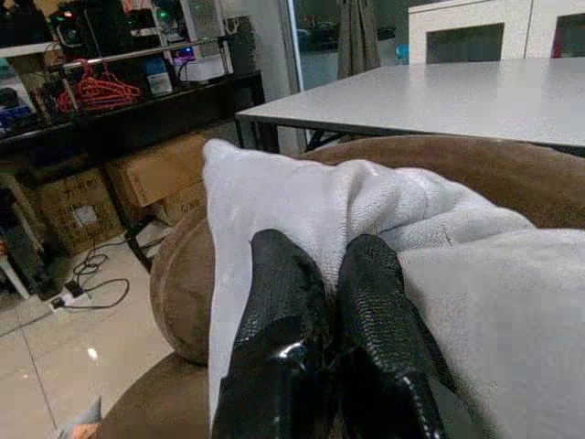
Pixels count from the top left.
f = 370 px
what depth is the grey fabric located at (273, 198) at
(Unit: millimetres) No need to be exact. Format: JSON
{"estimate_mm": 117}
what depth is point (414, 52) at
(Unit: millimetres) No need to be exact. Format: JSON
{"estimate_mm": 1177}
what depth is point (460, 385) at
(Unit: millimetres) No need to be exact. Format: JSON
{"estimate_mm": 70}
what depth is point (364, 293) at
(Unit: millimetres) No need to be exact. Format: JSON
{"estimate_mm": 68}
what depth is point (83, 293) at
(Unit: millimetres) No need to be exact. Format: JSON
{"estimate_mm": 1503}
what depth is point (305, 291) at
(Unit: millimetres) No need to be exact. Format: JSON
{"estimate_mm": 68}
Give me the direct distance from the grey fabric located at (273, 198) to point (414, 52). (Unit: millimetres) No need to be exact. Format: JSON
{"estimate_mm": 1242}
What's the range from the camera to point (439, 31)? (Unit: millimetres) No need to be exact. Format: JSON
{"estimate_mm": 1097}
